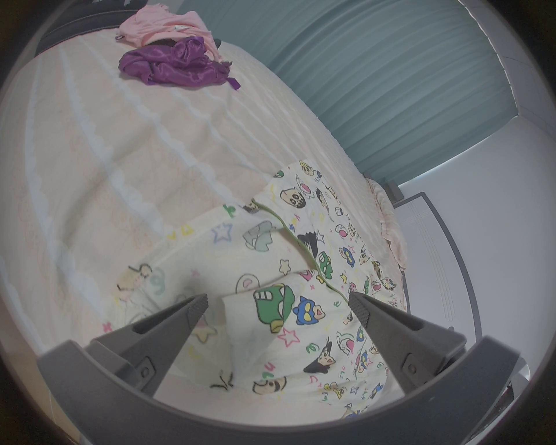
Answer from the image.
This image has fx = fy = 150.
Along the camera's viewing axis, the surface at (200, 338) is 9.0 cm out.
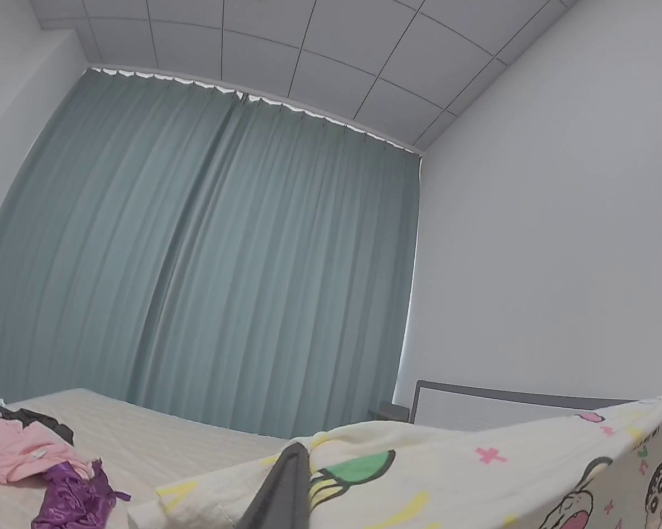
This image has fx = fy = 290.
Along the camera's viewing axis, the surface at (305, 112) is 241.8 cm out.
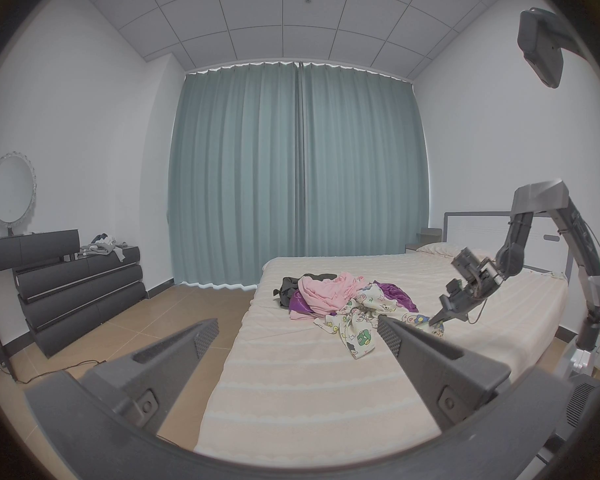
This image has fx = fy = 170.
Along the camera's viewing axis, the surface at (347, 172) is 179.7 cm out.
